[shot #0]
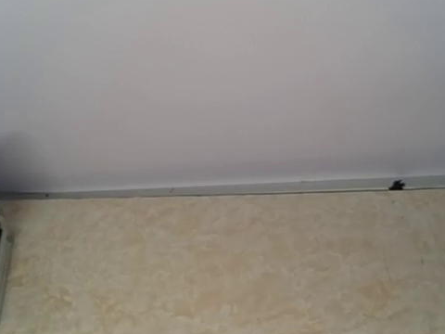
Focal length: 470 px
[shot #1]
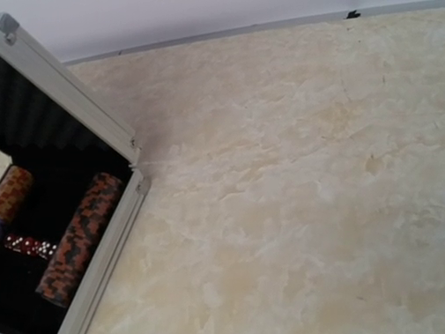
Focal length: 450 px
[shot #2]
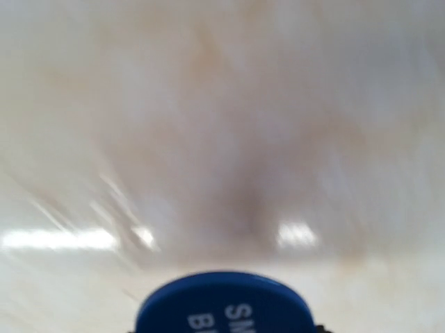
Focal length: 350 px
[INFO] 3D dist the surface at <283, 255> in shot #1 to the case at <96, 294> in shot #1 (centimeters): 17.9
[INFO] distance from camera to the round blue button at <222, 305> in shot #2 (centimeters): 8.2
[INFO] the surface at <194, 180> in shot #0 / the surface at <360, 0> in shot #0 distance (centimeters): 40.0
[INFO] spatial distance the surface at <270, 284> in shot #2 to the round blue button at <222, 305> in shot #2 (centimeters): 1.3
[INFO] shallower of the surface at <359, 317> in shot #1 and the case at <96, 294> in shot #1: surface at <359, 317> in shot #1
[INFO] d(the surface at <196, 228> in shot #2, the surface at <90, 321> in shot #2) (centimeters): 6.8
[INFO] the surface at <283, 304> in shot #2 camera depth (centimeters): 8.3
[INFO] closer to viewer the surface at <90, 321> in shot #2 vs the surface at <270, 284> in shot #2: surface at <270, 284> in shot #2
